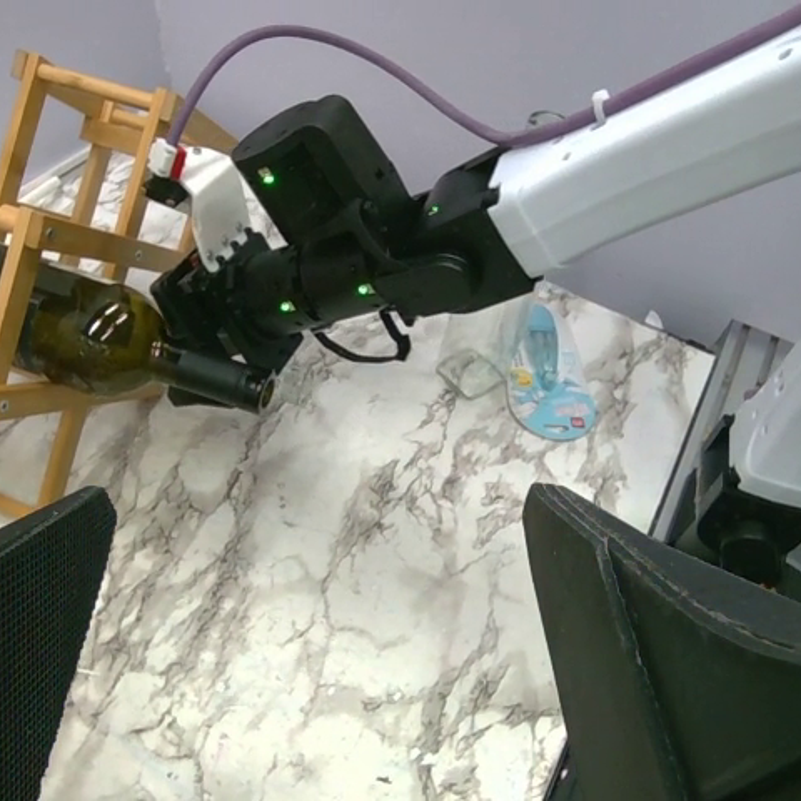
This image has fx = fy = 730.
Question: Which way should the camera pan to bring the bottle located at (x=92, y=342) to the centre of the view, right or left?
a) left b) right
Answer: a) left

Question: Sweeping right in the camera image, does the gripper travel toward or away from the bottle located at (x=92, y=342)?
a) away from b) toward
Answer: a) away from

